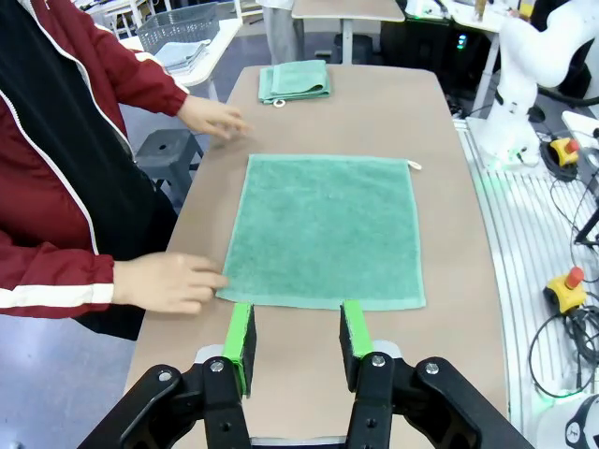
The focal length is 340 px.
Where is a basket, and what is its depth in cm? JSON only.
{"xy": [192, 23], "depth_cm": 106.5}
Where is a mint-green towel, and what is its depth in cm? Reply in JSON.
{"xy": [325, 233], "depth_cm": 60.3}
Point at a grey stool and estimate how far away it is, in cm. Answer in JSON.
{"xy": [165, 154], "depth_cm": 147.1}
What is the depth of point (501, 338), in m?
0.462
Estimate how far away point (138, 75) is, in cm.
57.0
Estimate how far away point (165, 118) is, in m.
2.370
